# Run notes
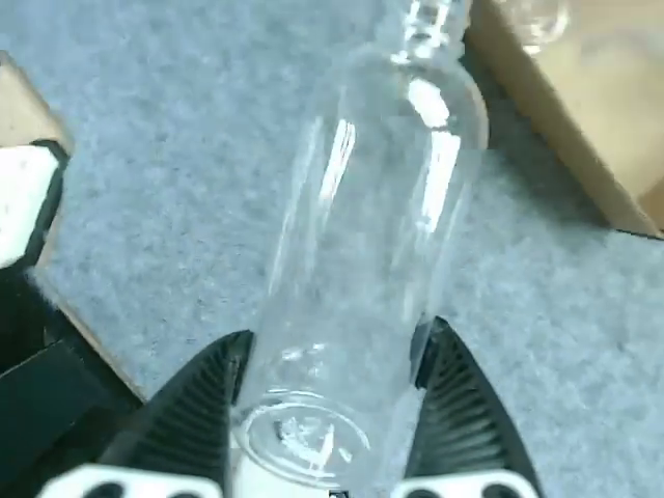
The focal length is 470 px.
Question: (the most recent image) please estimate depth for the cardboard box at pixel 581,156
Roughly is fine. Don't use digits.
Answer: Two hundred eight millimetres.

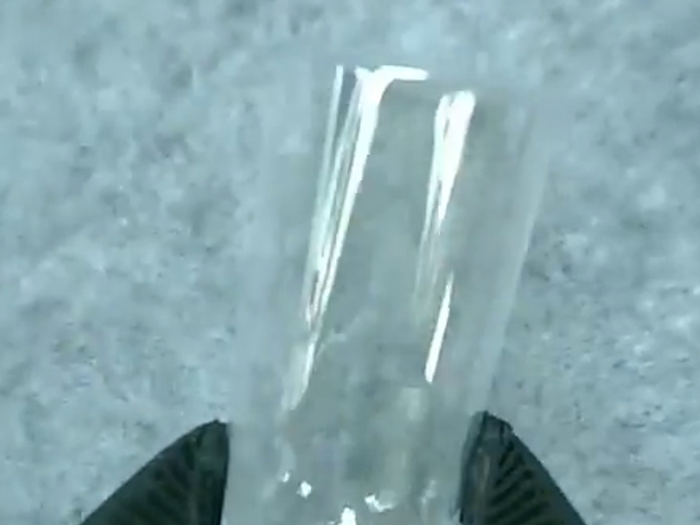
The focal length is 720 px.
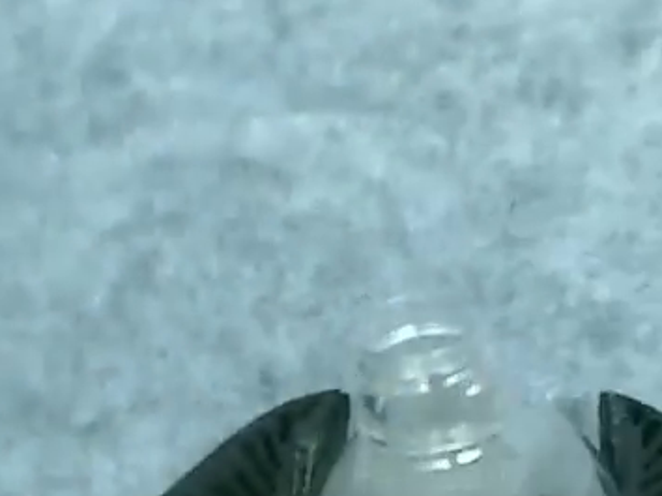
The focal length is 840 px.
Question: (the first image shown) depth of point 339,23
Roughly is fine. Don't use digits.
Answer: Two hundred eighteen millimetres.

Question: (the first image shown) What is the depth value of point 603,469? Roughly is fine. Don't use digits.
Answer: Two hundred sixty millimetres.

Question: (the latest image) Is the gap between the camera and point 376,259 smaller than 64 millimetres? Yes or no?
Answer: No.

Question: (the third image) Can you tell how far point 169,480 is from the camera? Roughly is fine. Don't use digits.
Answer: One hundred thirty-six millimetres.

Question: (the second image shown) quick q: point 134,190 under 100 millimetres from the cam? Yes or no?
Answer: No.

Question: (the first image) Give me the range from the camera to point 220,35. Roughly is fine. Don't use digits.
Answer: Two hundred seventeen millimetres.

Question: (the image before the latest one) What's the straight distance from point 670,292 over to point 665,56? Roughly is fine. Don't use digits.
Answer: Forty-three millimetres.

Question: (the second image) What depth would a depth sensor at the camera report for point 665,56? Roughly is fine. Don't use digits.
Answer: One hundred twenty-three millimetres.

